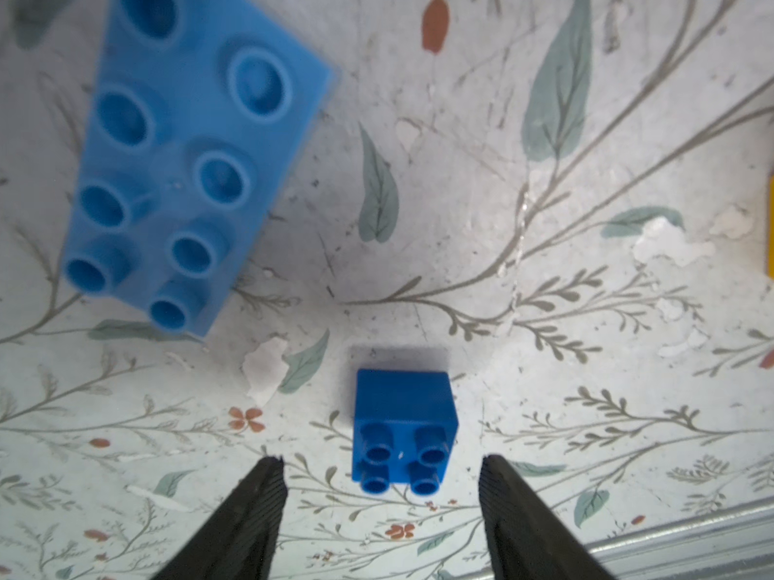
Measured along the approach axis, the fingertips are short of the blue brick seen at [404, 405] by 11 mm.
